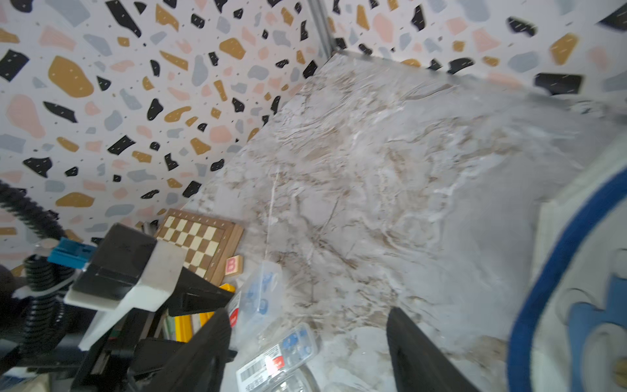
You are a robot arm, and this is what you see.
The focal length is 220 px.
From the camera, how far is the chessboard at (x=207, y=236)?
~17.9 inches.
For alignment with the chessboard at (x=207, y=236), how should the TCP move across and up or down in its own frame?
8.4 inches left, then 7.4 inches down.
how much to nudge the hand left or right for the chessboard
8.4 inches left.
